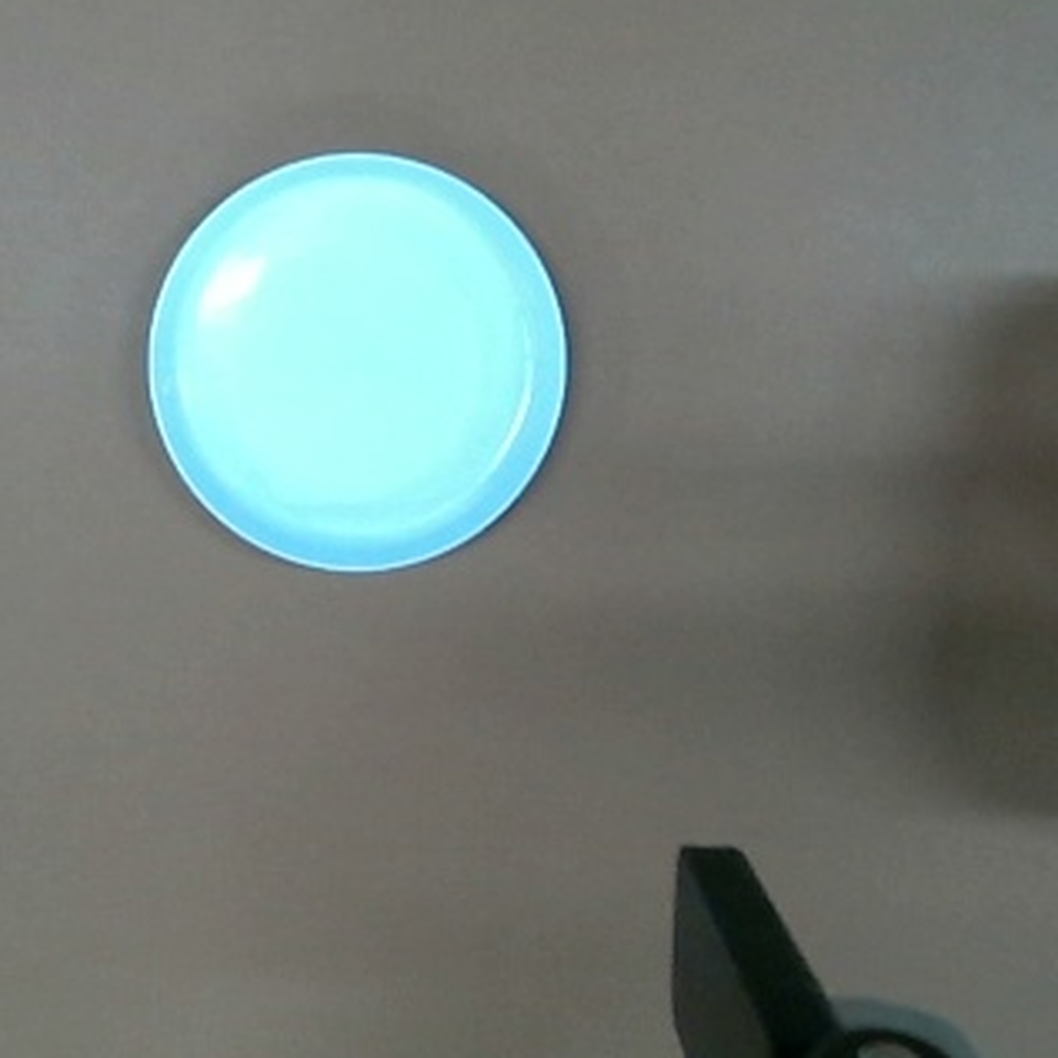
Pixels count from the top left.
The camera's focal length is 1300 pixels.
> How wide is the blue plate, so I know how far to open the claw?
It's about 18.7 cm across.
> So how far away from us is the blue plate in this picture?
58.9 cm.
